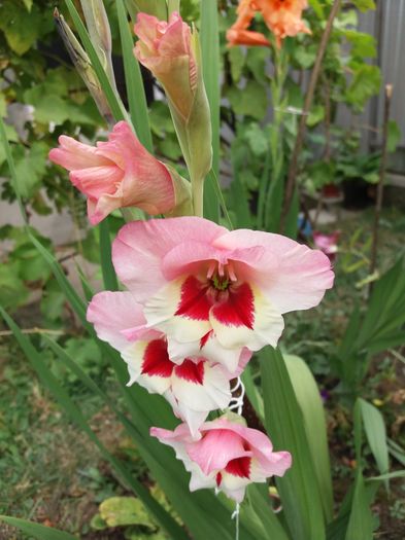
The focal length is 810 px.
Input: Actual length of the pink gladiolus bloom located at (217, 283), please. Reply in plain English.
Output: The estimated length of the pink gladiolus bloom located at (217, 283) is 0.108 m.
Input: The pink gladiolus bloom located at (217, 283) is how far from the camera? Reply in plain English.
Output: The pink gladiolus bloom located at (217, 283) sits 0.430 m from the camera.
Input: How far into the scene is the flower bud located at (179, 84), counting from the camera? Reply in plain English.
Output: From the viewpoint of this photo, the flower bud located at (179, 84) is 0.420 m away.
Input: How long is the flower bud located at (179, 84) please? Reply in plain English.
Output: Measured end to end, the flower bud located at (179, 84) is approximately 0.084 m.
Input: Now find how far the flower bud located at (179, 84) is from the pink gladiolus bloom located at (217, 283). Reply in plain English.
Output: The distance from the pink gladiolus bloom located at (217, 283) to the flower bud located at (179, 84) is 0.106 m.
